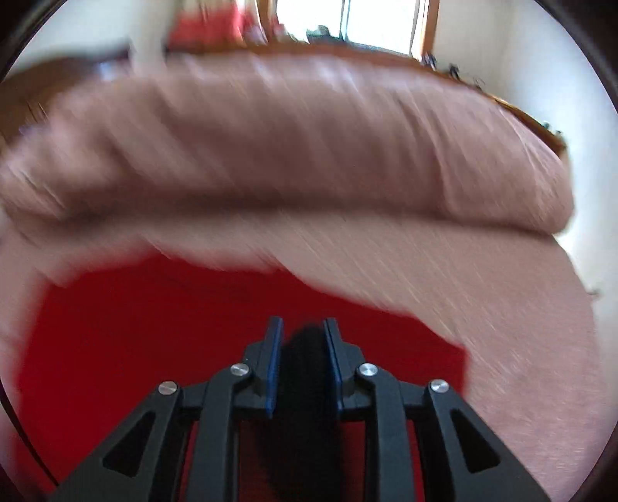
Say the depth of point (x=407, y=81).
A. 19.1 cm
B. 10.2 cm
A
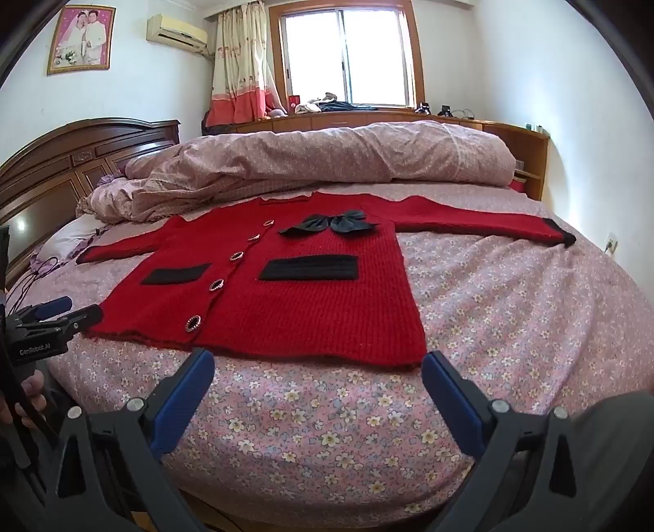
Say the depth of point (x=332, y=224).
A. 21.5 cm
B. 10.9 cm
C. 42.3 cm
C
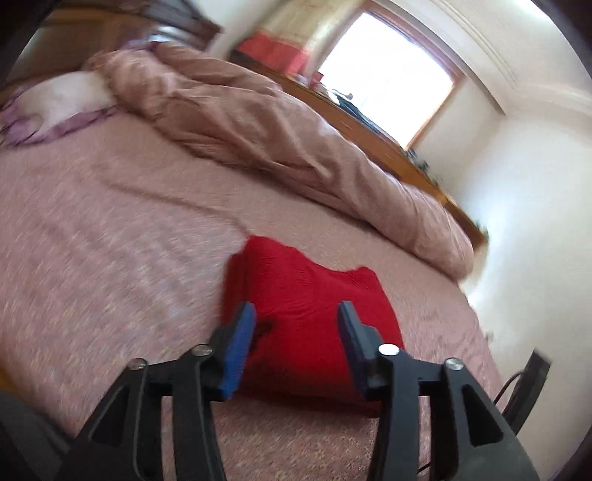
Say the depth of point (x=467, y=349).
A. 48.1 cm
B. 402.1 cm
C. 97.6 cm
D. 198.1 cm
A
